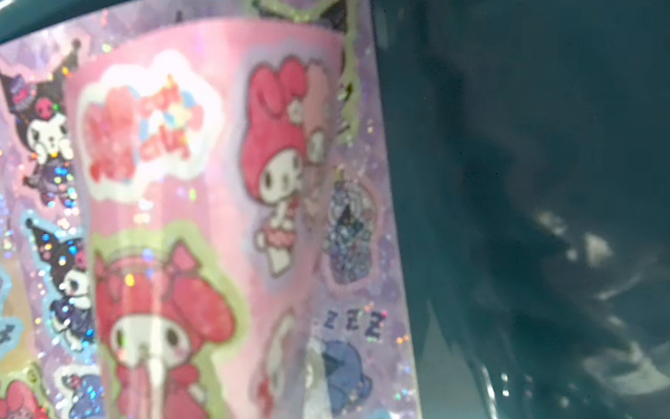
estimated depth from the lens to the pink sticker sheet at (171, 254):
2.1 in
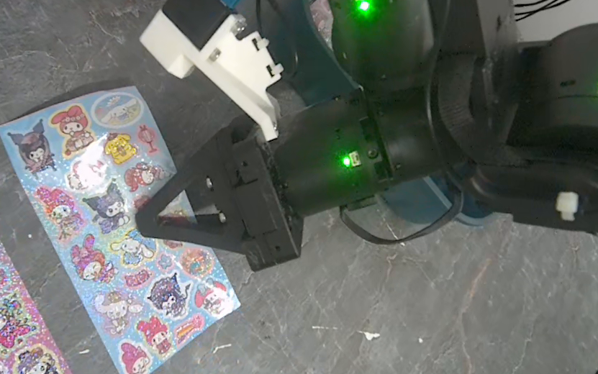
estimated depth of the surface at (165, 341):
12.0 in
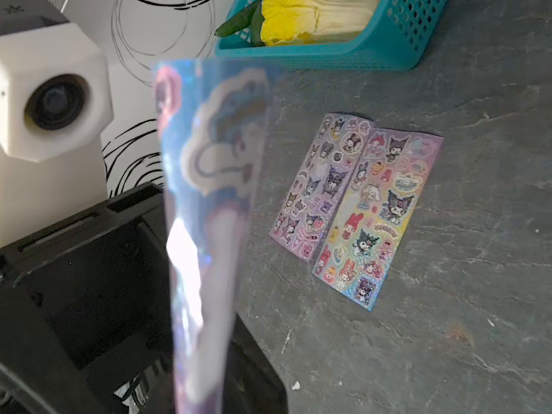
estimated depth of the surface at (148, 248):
6.5 in
